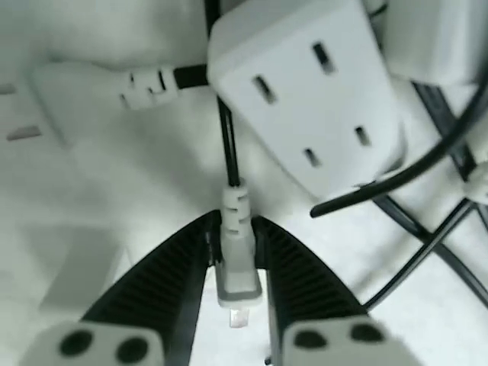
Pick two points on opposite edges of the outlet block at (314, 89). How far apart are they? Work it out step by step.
Real size ≈ 2.9 cm
Edges: (240, 116), (384, 65)
Size in pixels = √((384 − 240)² + (116 − 65)²) = 153 px
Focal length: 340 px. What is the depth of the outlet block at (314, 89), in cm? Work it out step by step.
Depth = focal length × real size / size in pixels = 340 × 2.9 / 153 = 6.4 cm
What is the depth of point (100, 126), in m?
0.102
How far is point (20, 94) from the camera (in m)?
0.099
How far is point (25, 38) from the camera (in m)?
0.090
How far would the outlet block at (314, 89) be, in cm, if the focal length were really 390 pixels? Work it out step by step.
Depth = focal length × real size / size in pixels = 390 × 2.9 / 153 = 7.4 cm
